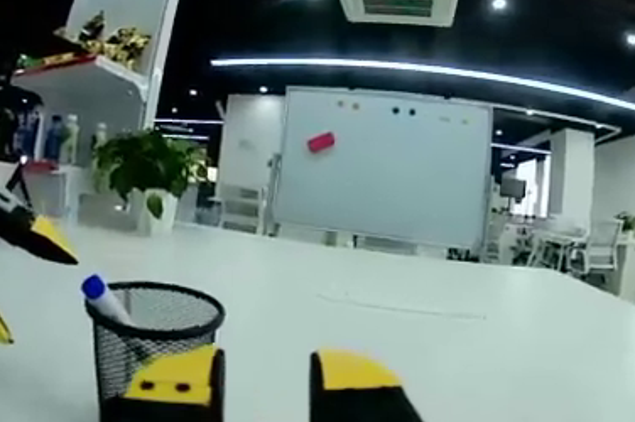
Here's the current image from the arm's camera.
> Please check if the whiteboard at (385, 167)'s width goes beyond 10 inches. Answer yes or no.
Yes
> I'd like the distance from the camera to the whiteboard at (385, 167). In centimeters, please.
About 138.0 centimeters
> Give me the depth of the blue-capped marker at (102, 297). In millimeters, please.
About 171 millimeters
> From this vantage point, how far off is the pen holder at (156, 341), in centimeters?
About 16.2 centimeters
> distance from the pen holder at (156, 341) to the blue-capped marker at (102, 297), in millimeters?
About 39 millimeters
